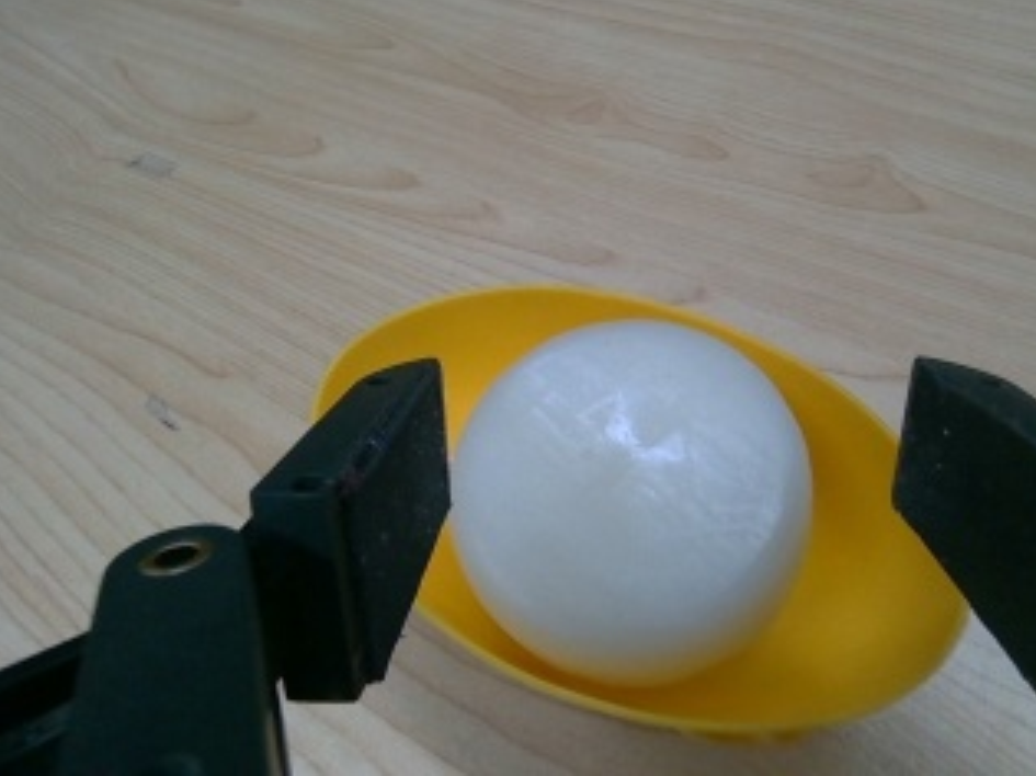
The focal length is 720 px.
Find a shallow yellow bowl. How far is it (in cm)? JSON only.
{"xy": [876, 616], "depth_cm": 12.4}
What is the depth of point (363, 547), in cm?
7.2
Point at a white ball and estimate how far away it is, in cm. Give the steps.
Pixel: (633, 494)
Edge pixels: (631, 323), (631, 679)
Span in pixels = 679 - 323 = 356 px
True span ~ 6.4 cm
Distance = focal length * true span / span in pixels = 720 * 6.4 / 356 = 12.9 cm
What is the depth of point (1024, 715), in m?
0.152
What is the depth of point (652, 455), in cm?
12.1
